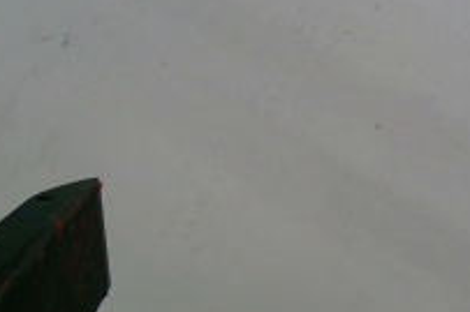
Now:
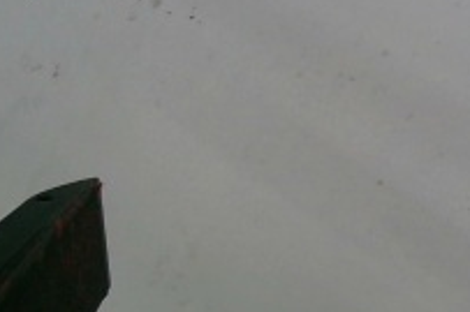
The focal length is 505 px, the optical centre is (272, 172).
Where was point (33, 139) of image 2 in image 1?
[45, 105]
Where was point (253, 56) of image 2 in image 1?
[253, 16]
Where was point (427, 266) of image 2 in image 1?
[425, 201]
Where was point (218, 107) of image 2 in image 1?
[222, 65]
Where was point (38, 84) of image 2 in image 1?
[48, 53]
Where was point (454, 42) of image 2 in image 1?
out of view
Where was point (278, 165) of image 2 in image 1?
[282, 115]
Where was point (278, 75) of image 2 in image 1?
[278, 32]
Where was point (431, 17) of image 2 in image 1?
out of view
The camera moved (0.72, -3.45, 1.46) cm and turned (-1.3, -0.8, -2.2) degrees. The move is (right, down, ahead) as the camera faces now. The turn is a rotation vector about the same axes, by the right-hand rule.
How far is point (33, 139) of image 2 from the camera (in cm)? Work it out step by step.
Match in image 1: (45, 105)
Lens distortion: small
Without the rotation = (45, 105) rotated by (1.3, 0.8, 2.2) degrees = (56, 85)
Shift in y = 85 - 139 = -54 px
Pixels from centre = 85 - 172 = -87 px
Depth = (focal length × move down - pixels from centre × move ahead) / shift = (505 × (-3.45) - (-87) × 1.46) / (-54) = (-1742.25 - (-127.02)) / (-54) = -1615.23 / (-54) = 29.9 cm
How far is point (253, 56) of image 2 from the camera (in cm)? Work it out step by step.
Match in image 1: (253, 16)
Lens distortion: small
Without the rotation = (253, 16) rotated by (1.3, 0.8, 2.2) degrees = (266, 3)
Shift in y = 3 - 56 = -53 px
Pixels from centre = 3 - 172 = -169 px
Depth = (focal length × move down - pixels from centre × move ahead) / shift = (505 × (-3.45) - (-169) × 1.46) / (-53) = (-1742.25 - (-246.74)) / (-53) = -1495.51 / (-53) = 28.2 cm
